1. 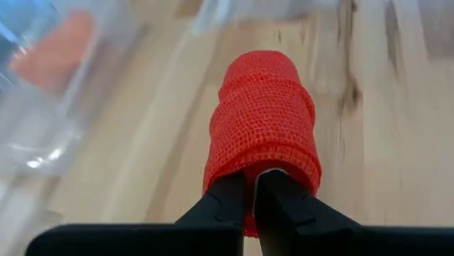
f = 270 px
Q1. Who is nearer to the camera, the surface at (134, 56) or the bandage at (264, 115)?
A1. bandage at (264, 115)

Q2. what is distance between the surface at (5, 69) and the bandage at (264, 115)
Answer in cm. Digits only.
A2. 37.3

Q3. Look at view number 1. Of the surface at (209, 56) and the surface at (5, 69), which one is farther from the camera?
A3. surface at (5, 69)

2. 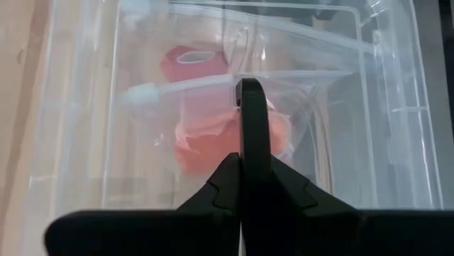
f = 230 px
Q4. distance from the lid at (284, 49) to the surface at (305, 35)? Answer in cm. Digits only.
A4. 3.0

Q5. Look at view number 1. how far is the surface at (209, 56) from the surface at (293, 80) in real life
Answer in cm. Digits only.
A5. 16.0

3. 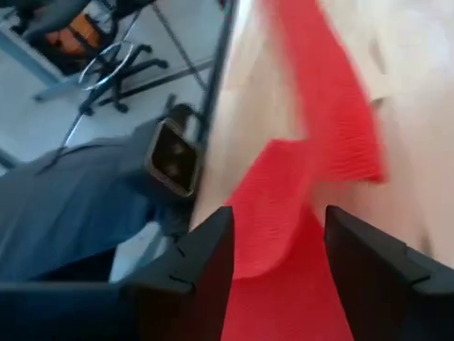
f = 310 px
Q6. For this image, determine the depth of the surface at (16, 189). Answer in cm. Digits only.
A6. 56.9

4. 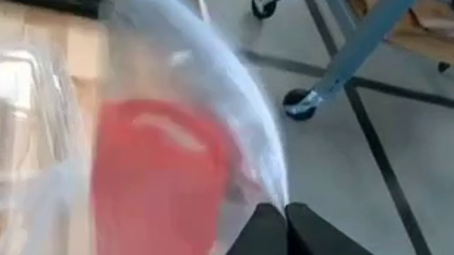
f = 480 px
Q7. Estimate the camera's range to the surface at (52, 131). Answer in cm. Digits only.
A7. 43.9

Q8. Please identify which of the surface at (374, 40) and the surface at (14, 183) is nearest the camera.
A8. surface at (14, 183)

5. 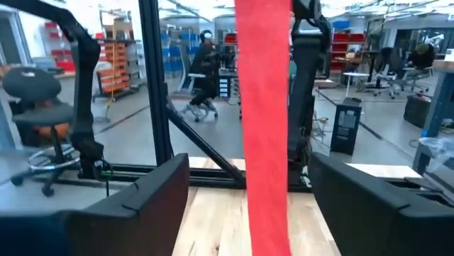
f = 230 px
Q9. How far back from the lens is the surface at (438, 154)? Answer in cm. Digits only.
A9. 141.6

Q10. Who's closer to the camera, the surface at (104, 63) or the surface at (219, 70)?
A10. surface at (219, 70)

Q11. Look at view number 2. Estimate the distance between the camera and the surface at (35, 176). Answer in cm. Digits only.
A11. 24.4

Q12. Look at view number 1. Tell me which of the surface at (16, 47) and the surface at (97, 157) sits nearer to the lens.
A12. surface at (97, 157)

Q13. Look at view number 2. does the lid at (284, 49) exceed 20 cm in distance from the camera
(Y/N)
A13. Y.

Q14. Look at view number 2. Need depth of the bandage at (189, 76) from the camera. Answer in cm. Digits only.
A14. 25.7

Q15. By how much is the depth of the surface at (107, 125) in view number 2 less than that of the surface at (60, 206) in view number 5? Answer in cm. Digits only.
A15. 133.2

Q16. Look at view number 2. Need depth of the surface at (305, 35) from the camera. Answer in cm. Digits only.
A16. 26.7

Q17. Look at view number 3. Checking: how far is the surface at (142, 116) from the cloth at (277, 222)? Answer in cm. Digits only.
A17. 170.2

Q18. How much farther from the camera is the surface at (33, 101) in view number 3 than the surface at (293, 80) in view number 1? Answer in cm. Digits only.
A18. 275.9

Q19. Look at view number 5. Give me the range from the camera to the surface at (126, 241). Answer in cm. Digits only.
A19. 5.4

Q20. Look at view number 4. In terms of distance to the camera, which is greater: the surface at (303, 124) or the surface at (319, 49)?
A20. surface at (319, 49)

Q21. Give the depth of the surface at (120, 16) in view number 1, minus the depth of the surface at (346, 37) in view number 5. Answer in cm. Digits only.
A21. -421.3

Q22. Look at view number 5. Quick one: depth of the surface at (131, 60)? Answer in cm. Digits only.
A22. 436.9

